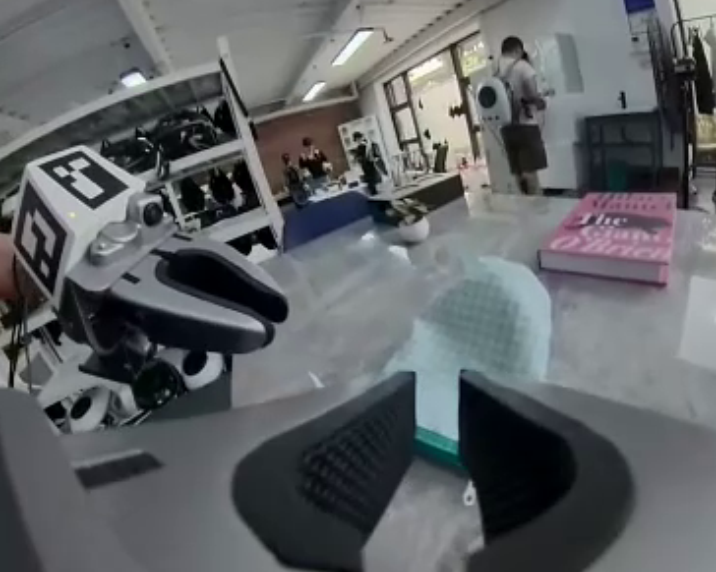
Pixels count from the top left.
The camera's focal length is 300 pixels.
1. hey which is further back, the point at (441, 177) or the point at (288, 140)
The point at (288, 140).
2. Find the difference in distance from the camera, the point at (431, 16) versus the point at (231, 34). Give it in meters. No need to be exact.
0.5 m.
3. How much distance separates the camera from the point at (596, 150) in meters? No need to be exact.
2.1 m.
